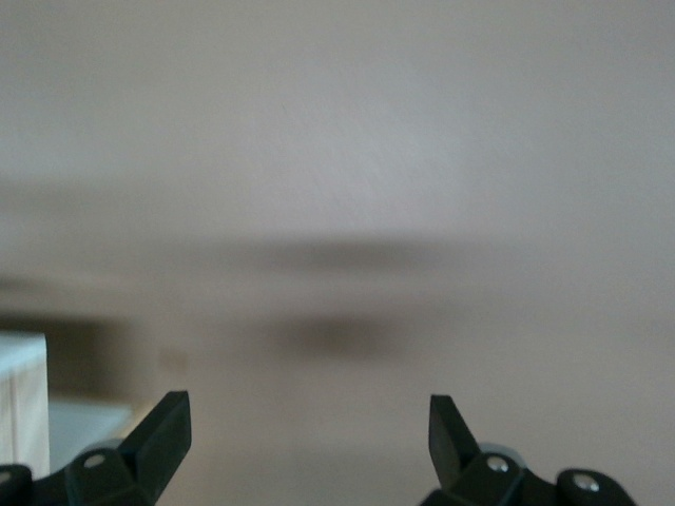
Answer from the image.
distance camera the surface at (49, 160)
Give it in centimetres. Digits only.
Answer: 37.6
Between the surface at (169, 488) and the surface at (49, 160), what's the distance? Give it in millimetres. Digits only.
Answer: 342
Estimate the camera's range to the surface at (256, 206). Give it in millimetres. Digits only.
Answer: 370
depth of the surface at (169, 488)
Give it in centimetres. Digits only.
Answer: 41.2
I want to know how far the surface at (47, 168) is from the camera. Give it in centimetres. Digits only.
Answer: 37.7
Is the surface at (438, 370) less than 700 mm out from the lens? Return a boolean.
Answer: True
